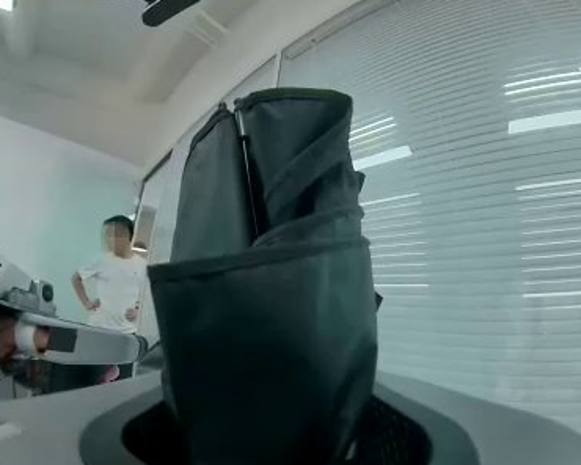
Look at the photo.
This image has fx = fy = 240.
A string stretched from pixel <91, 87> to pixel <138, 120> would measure 71 cm.
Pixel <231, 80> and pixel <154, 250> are 119 cm apart.
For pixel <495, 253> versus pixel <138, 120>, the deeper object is pixel <138, 120>.
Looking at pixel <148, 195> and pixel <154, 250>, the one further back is pixel <148, 195>.
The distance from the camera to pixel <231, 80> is 131 cm.
